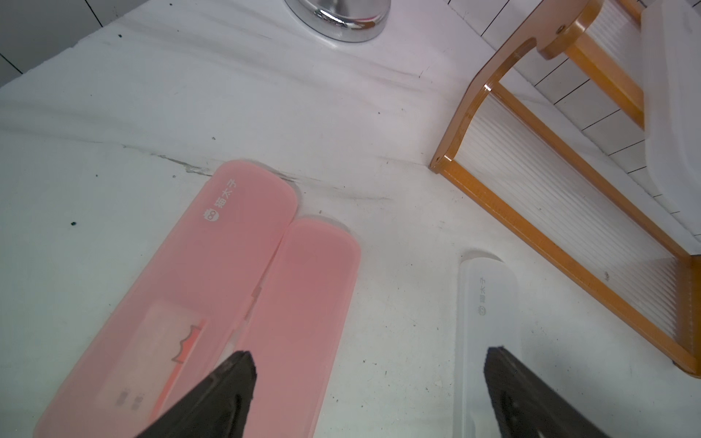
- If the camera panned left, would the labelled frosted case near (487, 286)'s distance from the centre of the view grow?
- yes
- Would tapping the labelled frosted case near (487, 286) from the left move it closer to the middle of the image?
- no
